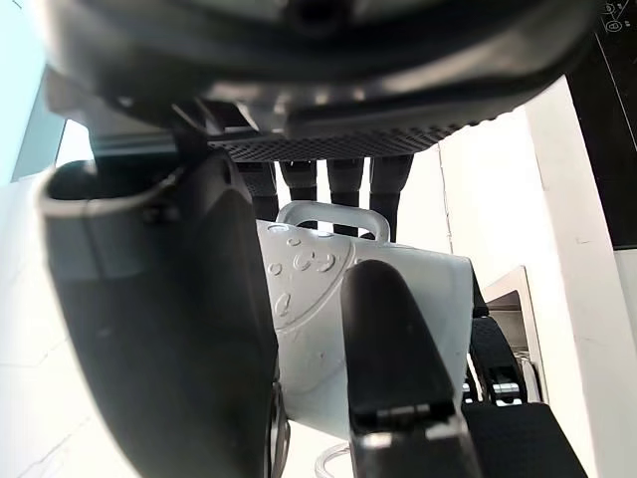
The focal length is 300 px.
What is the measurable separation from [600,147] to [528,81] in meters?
0.324

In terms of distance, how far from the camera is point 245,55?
4.0 cm

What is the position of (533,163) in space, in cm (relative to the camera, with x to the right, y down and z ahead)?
(19.5, -7.4, 27.5)

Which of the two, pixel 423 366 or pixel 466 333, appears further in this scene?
pixel 466 333

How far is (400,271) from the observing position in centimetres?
9.5

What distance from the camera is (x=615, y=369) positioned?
0.209 metres

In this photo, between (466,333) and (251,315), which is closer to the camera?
(251,315)

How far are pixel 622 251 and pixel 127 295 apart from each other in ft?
1.139

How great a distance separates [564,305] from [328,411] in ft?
0.806

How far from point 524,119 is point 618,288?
0.553ft

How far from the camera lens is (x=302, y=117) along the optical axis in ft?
0.169

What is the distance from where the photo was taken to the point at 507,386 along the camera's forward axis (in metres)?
0.112

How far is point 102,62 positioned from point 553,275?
0.319 m

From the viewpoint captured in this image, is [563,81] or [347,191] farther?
[563,81]

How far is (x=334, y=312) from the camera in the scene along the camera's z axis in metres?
0.091

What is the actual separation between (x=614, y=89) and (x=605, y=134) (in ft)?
0.175

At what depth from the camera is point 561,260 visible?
0.241 metres

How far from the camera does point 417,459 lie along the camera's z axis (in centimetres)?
5.0

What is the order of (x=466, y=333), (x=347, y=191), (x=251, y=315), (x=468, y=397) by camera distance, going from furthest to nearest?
(x=347, y=191)
(x=468, y=397)
(x=466, y=333)
(x=251, y=315)

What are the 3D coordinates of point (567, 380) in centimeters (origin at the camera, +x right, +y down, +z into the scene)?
(20.0, 11.1, 24.1)

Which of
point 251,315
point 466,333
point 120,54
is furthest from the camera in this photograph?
point 466,333

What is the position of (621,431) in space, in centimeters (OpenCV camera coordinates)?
(20.7, 13.0, 19.9)

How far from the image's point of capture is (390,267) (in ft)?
0.266
